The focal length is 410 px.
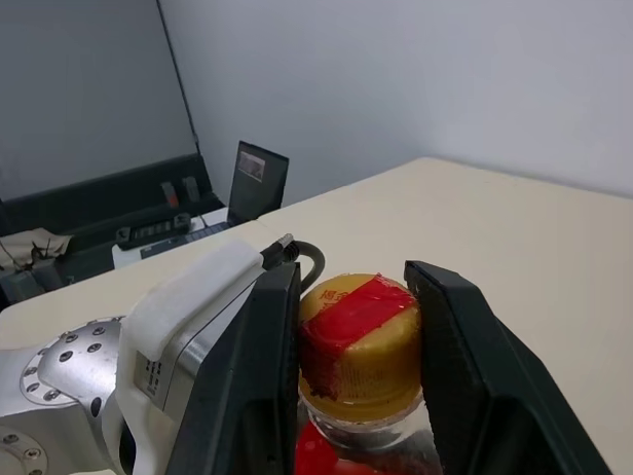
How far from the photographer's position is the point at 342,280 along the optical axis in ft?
0.300

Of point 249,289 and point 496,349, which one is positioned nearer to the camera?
point 496,349

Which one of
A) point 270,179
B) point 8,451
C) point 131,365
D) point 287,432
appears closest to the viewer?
point 287,432

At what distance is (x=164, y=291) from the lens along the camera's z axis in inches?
4.19

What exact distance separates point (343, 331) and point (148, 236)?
41.57 inches

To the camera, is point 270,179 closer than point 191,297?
No

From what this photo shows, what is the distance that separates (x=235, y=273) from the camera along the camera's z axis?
11.4 centimetres

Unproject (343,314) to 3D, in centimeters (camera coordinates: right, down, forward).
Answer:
(0.5, 1.6, 8.2)

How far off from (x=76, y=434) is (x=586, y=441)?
0.189m

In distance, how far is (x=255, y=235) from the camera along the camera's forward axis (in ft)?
2.155

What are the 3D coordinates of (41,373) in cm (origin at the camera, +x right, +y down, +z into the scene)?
(-12.2, 6.1, 17.6)

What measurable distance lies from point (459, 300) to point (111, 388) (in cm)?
15.2

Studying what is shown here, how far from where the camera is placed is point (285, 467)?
0.064 meters

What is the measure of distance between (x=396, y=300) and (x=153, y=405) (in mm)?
82

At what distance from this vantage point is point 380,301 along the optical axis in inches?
3.32

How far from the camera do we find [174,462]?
0.172 ft

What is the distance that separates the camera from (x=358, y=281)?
9.0 centimetres

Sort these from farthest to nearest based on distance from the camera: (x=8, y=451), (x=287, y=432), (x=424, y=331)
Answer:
(x=8, y=451), (x=424, y=331), (x=287, y=432)

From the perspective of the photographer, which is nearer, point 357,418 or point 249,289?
point 357,418

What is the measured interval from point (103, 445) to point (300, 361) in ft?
0.441

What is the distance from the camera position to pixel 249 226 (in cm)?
70.2

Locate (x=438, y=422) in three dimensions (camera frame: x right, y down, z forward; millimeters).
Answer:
(22, 34, 73)
